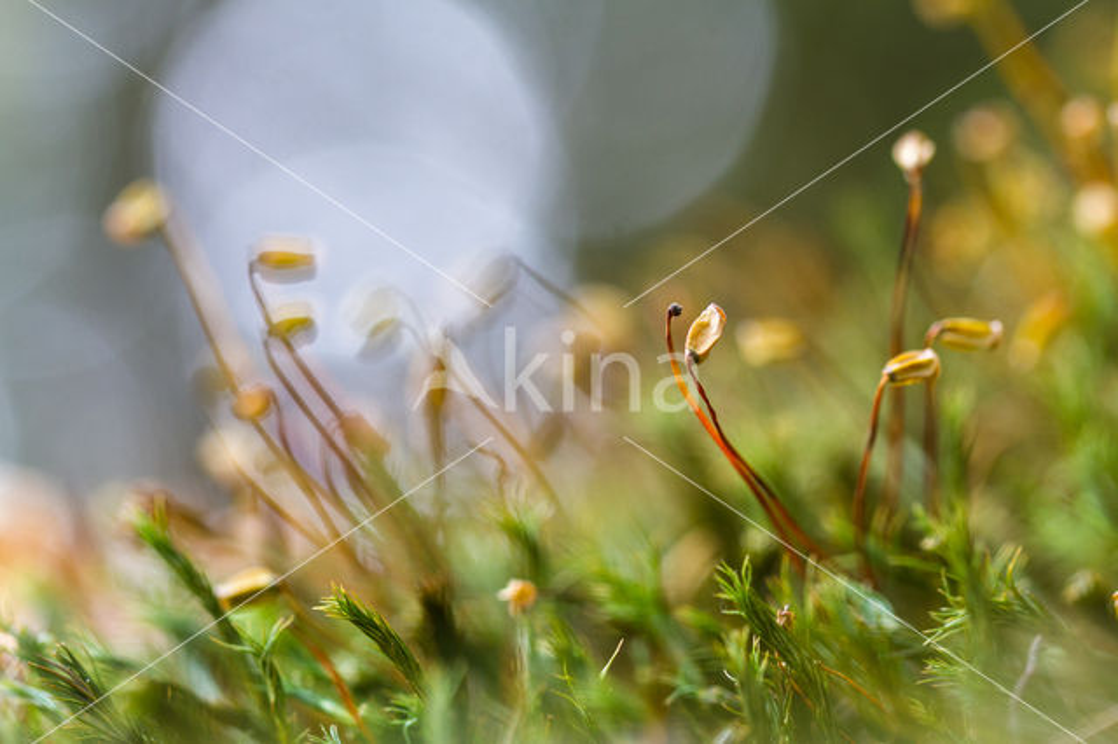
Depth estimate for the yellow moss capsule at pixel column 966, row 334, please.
2.6 inches
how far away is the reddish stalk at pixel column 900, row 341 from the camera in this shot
2.8 inches
